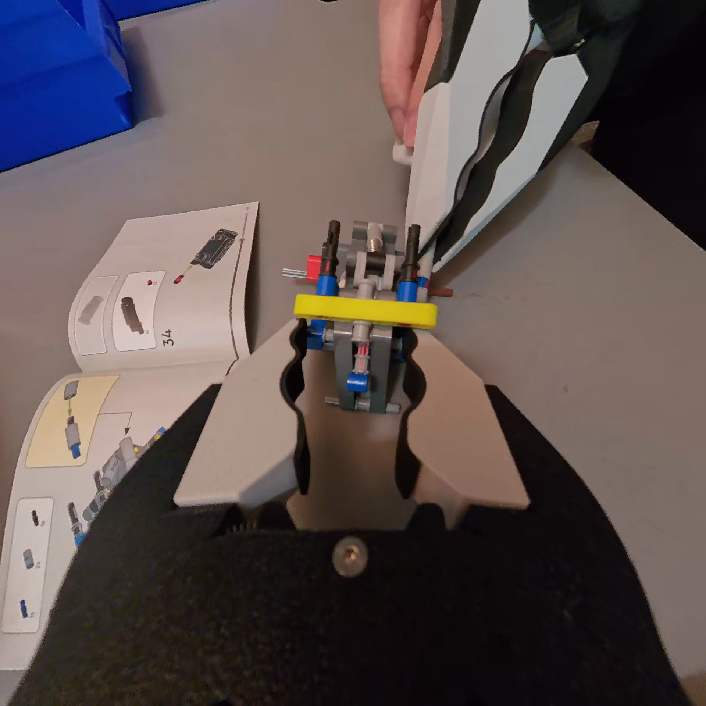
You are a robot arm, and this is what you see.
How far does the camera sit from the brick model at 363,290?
11.5 cm

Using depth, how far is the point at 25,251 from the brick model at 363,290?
28.3 cm

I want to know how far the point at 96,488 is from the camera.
13.9 cm

